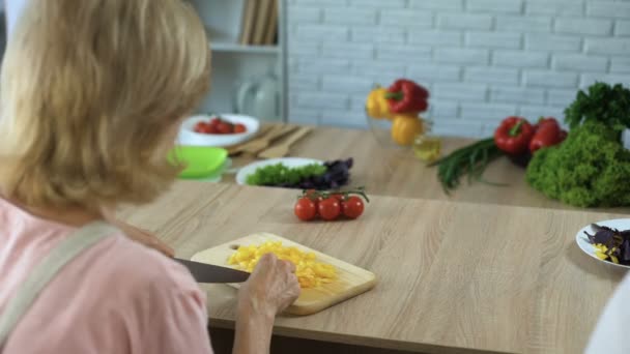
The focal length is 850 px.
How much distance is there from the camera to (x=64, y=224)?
3.65 ft

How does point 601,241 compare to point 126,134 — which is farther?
point 601,241

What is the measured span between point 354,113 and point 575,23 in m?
1.16

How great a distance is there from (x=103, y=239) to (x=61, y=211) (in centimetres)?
8

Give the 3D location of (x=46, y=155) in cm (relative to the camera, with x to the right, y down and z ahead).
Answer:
(-34, -3, 107)

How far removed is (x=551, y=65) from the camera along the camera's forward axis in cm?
408

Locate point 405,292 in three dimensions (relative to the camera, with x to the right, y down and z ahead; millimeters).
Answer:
(169, 215, 1587)

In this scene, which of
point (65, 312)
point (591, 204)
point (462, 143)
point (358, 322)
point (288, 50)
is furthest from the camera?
point (288, 50)

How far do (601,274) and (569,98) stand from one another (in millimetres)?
2578

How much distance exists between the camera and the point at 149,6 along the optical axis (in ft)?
3.47

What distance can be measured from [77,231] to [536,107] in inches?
134

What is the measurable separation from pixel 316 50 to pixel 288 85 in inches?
9.8

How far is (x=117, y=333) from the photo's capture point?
1.07m

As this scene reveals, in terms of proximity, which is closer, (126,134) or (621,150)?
(126,134)

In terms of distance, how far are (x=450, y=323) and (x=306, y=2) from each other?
302cm

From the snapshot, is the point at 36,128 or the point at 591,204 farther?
the point at 591,204

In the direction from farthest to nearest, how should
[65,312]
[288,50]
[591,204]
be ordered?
[288,50], [591,204], [65,312]

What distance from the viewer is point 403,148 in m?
2.89

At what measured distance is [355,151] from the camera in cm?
286

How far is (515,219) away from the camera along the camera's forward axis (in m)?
1.96

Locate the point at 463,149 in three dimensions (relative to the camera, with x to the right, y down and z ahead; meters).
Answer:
(0.48, -0.09, 2.75)

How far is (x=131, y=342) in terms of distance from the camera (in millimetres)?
1086

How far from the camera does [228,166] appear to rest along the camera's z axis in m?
2.70
